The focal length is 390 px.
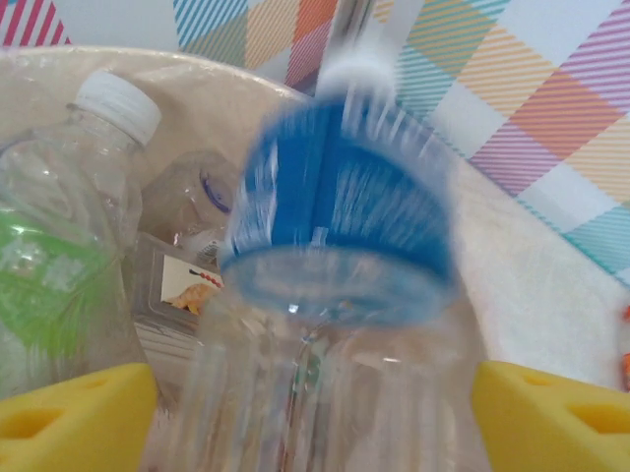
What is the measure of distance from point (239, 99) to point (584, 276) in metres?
0.553

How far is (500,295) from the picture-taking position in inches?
19.25

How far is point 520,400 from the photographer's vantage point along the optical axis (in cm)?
7.4

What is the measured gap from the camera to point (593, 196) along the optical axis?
499mm

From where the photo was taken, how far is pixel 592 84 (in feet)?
1.374

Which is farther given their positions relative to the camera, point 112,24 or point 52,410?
point 112,24

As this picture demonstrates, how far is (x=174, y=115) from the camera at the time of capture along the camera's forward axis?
0.181m

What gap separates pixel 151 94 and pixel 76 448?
0.493 ft

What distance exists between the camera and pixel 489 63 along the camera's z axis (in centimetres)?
47.6

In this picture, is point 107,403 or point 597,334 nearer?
point 107,403

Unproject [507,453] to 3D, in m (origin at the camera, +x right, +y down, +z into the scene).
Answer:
(0.041, 0.045, 0.079)

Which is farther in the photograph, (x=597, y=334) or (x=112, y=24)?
(x=597, y=334)

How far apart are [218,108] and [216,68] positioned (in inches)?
0.80

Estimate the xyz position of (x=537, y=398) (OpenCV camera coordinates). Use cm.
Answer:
(4.2, 3.0, 7.0)

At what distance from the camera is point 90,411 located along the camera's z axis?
68 millimetres

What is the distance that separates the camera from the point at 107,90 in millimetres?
162

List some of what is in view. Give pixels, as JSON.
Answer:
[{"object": "green-label bottle", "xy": [59, 265]}]

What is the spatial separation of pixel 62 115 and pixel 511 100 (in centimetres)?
49.8
